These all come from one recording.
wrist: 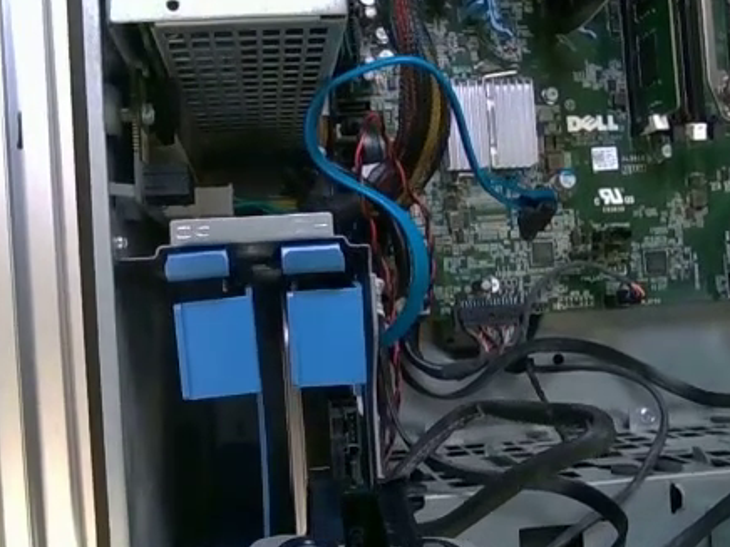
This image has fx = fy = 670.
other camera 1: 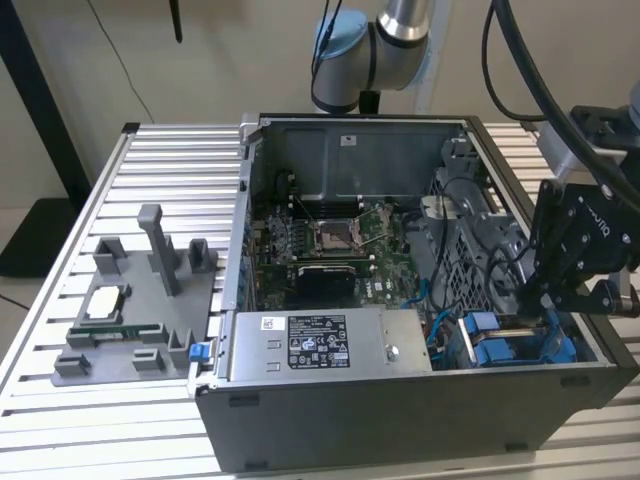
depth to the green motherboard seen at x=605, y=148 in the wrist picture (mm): 342
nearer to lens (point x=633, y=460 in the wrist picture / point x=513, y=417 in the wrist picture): point x=633, y=460 in the wrist picture
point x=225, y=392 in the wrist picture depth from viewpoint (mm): 172
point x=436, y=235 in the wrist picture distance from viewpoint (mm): 325
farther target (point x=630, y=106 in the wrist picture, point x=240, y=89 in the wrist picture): point x=630, y=106 in the wrist picture
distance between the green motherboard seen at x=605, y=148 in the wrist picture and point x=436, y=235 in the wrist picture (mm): 96
